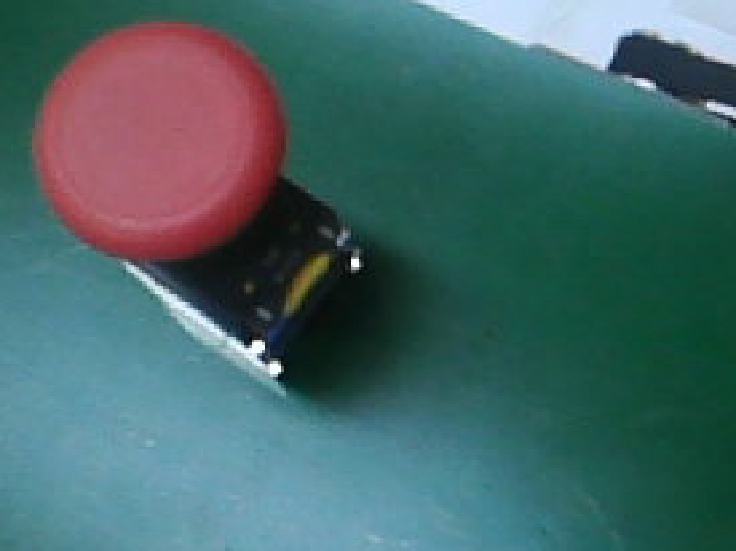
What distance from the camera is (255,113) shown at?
0.179m

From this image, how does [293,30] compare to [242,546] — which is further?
[293,30]

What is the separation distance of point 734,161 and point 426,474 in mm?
87

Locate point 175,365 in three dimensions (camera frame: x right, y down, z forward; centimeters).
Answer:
(-3.8, 1.8, 26.2)

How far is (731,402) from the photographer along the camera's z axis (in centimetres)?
24.8

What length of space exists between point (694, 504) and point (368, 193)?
8.8cm

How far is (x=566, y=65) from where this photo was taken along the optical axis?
0.271m

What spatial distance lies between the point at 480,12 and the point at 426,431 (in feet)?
0.480

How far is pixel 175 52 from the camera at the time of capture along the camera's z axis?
0.594 ft

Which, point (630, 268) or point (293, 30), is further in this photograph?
point (293, 30)

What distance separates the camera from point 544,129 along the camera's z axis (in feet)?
0.878

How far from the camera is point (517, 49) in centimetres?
27.3

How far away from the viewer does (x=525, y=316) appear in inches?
10.13

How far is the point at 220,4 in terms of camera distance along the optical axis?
284 millimetres

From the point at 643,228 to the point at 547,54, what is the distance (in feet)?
0.140

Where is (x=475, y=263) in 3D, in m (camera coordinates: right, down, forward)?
(0.021, -0.002, 0.261)

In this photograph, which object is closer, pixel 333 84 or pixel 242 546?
pixel 242 546

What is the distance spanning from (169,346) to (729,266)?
0.111 metres

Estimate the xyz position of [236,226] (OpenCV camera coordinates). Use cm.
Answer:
(-1.8, -0.7, 17.9)

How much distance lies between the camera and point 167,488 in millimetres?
255

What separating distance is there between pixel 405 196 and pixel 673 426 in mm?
70
